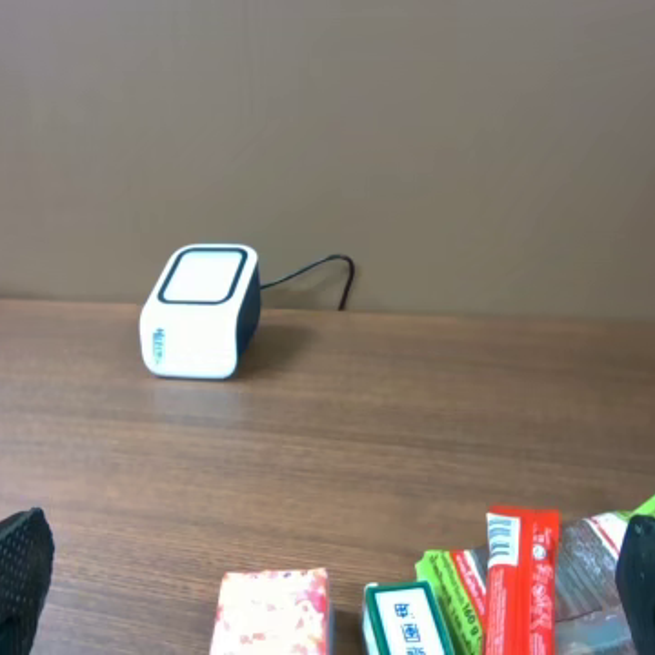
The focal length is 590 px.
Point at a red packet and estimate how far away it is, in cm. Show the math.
Position in the image: (519, 528)
Edge pixels: (487, 580), (554, 582)
Size in pixels = √((554 − 487)² + (582 − 580)²) = 67 px
Real size ≈ 3.0 cm
Depth = focal length × real size / size in pixels = 590 × 3.0 / 67 = 26.4 cm
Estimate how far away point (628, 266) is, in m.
0.571
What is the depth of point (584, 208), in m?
0.557
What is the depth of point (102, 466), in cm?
41.8
